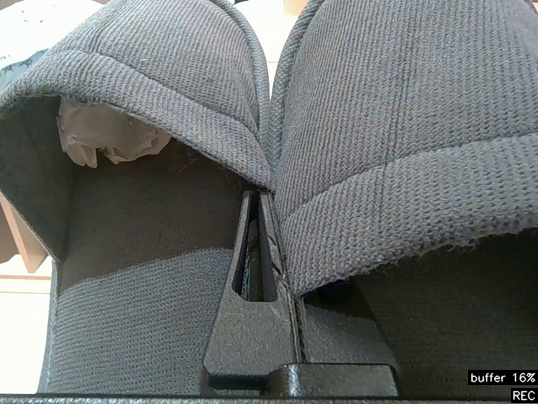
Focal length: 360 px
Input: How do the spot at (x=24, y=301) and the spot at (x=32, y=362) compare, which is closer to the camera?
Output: the spot at (x=32, y=362)
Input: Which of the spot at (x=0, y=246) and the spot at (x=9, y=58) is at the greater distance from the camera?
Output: the spot at (x=0, y=246)
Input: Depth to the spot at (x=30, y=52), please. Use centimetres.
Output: approx. 69.8 centimeters
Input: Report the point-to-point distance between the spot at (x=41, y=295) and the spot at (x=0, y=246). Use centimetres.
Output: approx. 18.3 centimeters
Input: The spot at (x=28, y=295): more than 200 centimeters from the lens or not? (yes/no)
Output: no
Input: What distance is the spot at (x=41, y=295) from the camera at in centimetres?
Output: approx. 92.5 centimeters
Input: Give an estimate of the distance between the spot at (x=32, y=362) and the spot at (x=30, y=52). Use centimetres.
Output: approx. 66.6 centimeters
